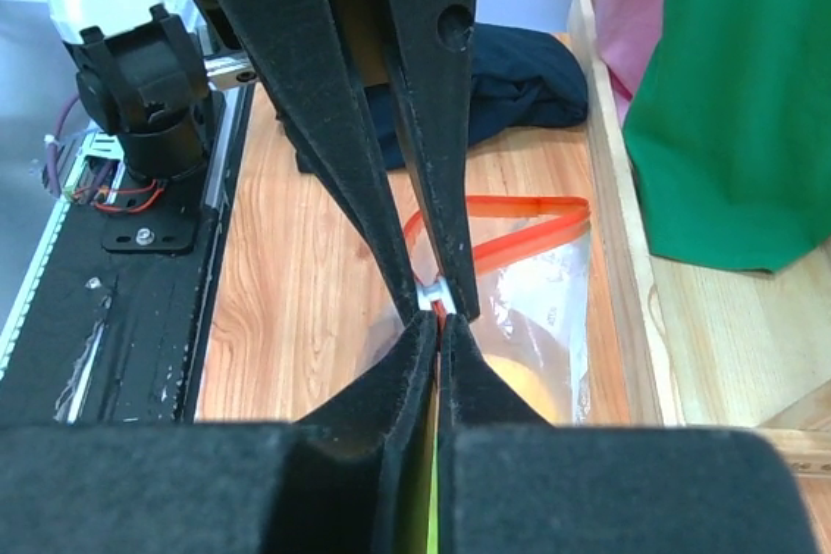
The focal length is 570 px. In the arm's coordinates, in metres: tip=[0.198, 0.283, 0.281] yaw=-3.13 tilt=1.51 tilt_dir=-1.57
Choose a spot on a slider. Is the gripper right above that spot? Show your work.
Slider: pixel (435, 297)
Where the gripper would land: (388, 535)
Error right in the image ≈ -0.002 m
Error up in the image ≈ 0.009 m
Image right, in the arm's axes = (cos(yaw), sin(yaw)) = (cos(-3.13), sin(-3.13)) = (-1.000, -0.012)
Image up, in the arm's axes = (-sin(yaw), cos(yaw)) = (0.012, -1.000)
Move = error right × image right + error up × image up = -0.002 × (-1.000, -0.012) + 0.009 × (0.012, -1.000) = (0.002, -0.009) m
Target = tip + move = (0.198, 0.283) + (0.002, -0.009) = (0.200, 0.274) m
Length of the move = √(0.002² + (-0.009)²) = 0.009 m
Lined up (within 0.02 m)? 0.009 < 0.02, so yes
